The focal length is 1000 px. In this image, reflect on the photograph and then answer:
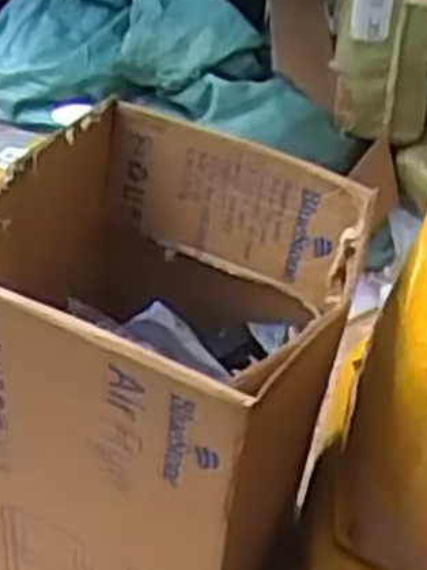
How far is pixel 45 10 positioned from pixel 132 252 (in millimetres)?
829

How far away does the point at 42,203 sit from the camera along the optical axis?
45.07 inches

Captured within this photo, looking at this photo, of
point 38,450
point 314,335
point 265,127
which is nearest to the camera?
point 314,335

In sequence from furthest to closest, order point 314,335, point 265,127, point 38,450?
1. point 265,127
2. point 38,450
3. point 314,335

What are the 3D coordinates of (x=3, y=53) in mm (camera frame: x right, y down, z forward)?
(-399, -438, 1888)

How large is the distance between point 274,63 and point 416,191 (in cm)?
38.5

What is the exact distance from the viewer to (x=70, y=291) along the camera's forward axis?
4.062 ft

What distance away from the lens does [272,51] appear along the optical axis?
1.916m

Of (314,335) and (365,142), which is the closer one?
(314,335)

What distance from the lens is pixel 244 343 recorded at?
1328 mm

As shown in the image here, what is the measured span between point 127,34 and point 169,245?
2.350ft

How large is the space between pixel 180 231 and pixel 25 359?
0.318 metres

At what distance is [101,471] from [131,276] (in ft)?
0.936

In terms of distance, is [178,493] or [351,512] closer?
[178,493]

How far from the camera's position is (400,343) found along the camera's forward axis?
1.111 metres

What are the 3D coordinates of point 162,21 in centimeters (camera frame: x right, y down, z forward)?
(-9.5, -48.7, 185.4)

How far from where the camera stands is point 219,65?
1.822 meters

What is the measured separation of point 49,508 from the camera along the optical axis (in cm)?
120.1

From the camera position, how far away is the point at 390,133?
6.428 feet

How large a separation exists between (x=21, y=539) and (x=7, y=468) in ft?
0.492

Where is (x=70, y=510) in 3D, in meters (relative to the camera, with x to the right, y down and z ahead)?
(-0.171, 0.269, 1.183)

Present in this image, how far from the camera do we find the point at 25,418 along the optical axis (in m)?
1.092

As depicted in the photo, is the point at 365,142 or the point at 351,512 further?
the point at 365,142
